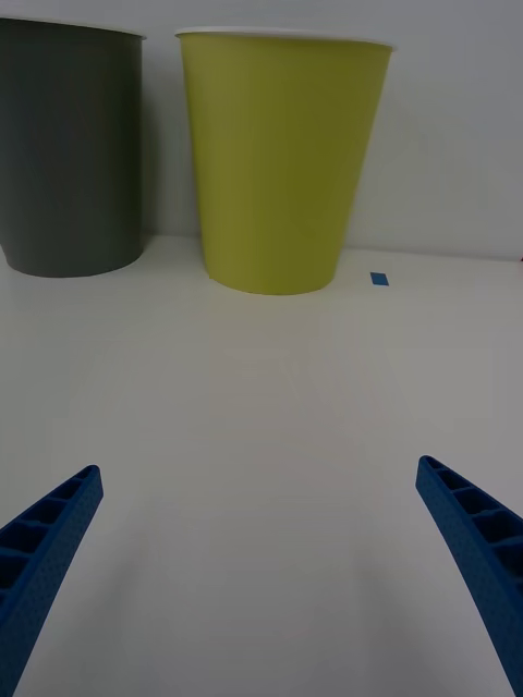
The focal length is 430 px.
Query: Please report the distance between the lens and the surface at [205, 173]. In mm, please. Leave out the unit.
Result: 416
Query: What's the z-distance of the light green bin near [277, 163] from the camera, in mm? Leave out the unit.
Result: 376
Query: What distance separates the gray bin near [71, 151] from the camera, in mm? Leave out the unit.
Result: 405
Query: Check which of the surface at [253, 149] and the surface at [124, 419] is farther from the camera.
Result: surface at [253, 149]
Query: What's the range from the camera to the surface at [501, 489], in mm? Leave out the unit.
Result: 251
Query: depth of the surface at [116, 345]
In mm, please. Leave out the unit.
Result: 358
